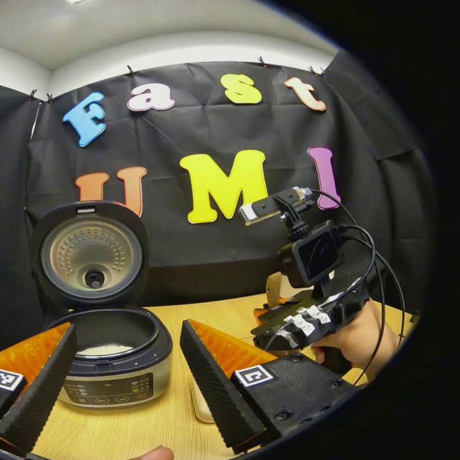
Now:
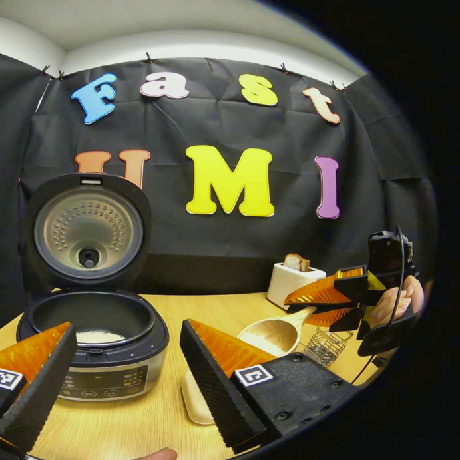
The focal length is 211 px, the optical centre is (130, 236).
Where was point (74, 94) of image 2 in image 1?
[65, 117]
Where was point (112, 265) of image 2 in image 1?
[117, 284]
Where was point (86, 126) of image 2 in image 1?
[82, 149]
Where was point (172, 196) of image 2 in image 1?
[173, 209]
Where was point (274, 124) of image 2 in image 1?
[262, 122]
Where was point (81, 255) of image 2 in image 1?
[87, 278]
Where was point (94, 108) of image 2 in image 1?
[86, 129]
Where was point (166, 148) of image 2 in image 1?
[161, 161]
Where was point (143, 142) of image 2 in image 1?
[138, 158]
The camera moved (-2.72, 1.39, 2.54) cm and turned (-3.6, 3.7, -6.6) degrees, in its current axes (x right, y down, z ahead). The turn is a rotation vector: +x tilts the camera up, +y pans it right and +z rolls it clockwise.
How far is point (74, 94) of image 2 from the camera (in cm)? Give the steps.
Match in image 1: (65, 117)
Lens distortion: too large to triangulate
Depth by eye: about 81.3 cm
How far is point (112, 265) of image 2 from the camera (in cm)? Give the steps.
Match in image 1: (117, 284)
Lens distortion: too large to triangulate
Depth by eye: about 37.5 cm
